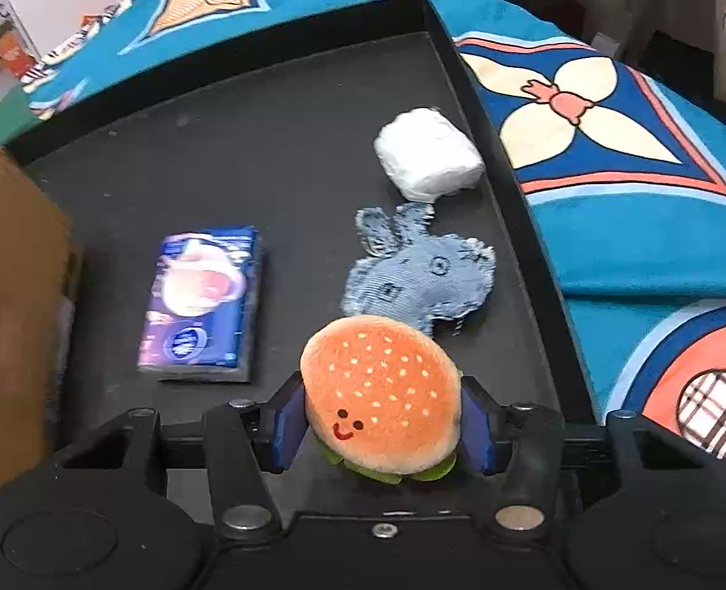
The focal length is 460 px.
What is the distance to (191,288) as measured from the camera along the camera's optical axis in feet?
0.663

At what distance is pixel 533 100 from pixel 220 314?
0.699 feet

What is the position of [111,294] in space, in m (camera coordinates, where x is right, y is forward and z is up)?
(-0.145, 0.239, -0.001)

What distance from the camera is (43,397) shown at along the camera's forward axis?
7.18 inches

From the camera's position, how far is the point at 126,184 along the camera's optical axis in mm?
280

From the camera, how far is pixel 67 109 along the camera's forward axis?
0.984 ft

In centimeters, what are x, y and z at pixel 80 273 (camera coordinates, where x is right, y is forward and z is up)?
(-17.5, 25.0, 1.1)

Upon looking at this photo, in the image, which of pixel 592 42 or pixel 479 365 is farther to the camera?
pixel 592 42

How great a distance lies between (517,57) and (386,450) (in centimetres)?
26.9

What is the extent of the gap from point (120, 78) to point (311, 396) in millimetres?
423

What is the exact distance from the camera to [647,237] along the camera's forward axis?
19.7cm

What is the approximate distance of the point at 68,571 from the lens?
4.1 centimetres

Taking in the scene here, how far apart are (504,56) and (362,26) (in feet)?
0.332

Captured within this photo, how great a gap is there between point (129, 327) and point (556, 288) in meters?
0.208

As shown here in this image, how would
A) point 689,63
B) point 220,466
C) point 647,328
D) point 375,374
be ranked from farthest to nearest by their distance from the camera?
1. point 689,63
2. point 647,328
3. point 375,374
4. point 220,466

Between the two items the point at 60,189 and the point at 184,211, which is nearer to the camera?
the point at 184,211

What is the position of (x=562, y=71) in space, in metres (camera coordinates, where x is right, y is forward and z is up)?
(0.128, 0.256, 0.144)

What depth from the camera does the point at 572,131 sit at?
23.8 centimetres

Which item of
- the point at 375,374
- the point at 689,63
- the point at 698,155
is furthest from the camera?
the point at 689,63

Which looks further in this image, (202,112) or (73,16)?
(73,16)

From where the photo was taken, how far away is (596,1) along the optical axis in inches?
17.02

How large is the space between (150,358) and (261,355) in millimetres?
52

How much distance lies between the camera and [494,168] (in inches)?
8.38
